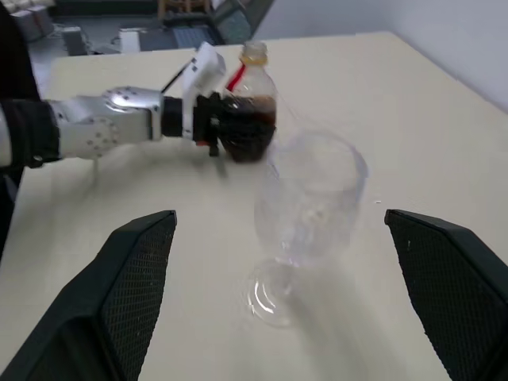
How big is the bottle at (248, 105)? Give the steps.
True size: about 15.3 cm
Edge pixels: (247, 161), (251, 41)
Apparent size = sqrt((251 - 247)^2 + (161 - 41)^2) = 120 px
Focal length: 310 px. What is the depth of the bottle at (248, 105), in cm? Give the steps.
Distance = focal length * true size / apparent size = 310 * 15.3 / 120 = 39.5 cm
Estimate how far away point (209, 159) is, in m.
0.435
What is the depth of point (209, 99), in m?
0.377
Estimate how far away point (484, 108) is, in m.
0.585
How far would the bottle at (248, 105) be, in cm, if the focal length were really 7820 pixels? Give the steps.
Distance = focal length * true size / apparent size = 7820 * 15.3 / 120 = 997.0 cm
